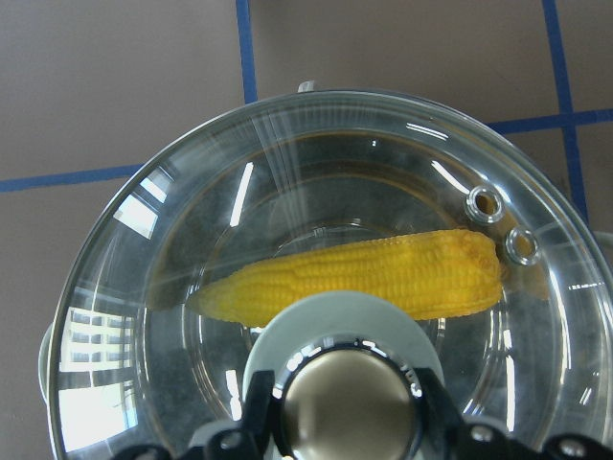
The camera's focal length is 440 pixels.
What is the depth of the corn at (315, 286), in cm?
23.3
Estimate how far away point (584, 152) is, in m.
0.330
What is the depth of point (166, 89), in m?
0.354
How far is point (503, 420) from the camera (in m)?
0.237
